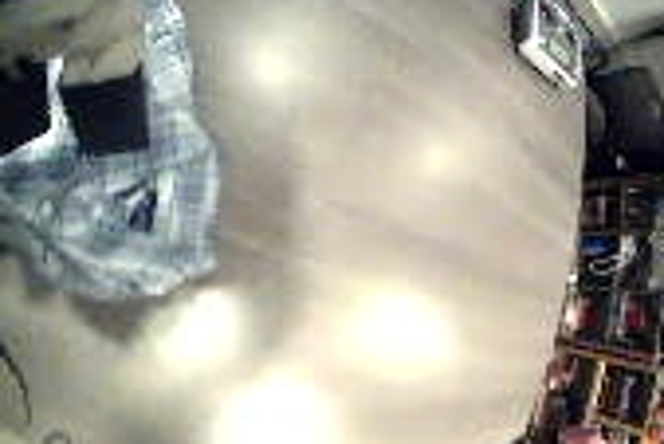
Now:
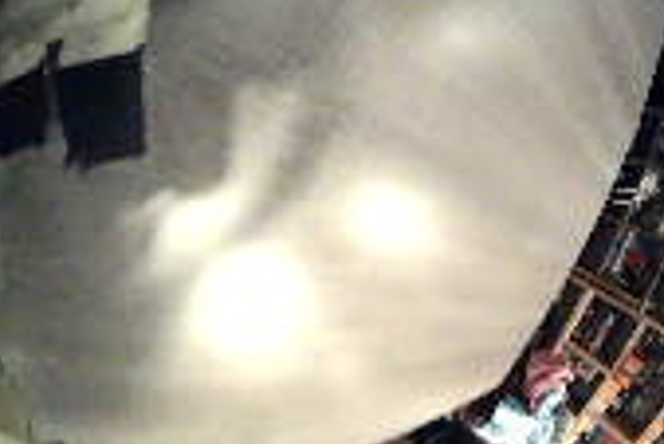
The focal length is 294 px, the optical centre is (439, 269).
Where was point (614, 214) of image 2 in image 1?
[601, 283]
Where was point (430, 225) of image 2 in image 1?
[443, 293]
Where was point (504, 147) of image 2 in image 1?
[480, 238]
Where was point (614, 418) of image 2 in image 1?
out of view
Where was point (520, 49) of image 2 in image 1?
[477, 176]
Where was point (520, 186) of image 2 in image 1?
[497, 262]
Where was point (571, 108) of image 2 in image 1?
[520, 204]
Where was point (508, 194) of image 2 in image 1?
[490, 268]
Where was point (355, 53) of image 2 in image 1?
[390, 197]
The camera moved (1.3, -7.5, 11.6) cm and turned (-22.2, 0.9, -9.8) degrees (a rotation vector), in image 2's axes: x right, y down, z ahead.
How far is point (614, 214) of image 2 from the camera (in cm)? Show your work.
Same point in image 1: (601, 283)
Lens distortion: too large to triangulate
Estimated depth ≈ 169.8 cm
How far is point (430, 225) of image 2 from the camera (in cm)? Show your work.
Same point in image 1: (443, 293)
Lens distortion: small
Corrected for the turn = (443, 293) rotated by (22.2, -0.9, 9.8) degrees = (444, 177)
Disparity in y = 177 − 225 = -48 px
Pixels from centre = 177 − 269 = -92 px
Depth = (focal length × move down − pixels from centre × move ahead) / disparity = (294 × (-7.5) − (-92) × 11.6) / (-48) = (-2205 − (-1067.2)) / (-48) = -1137.8 / (-48) = 23.7 cm
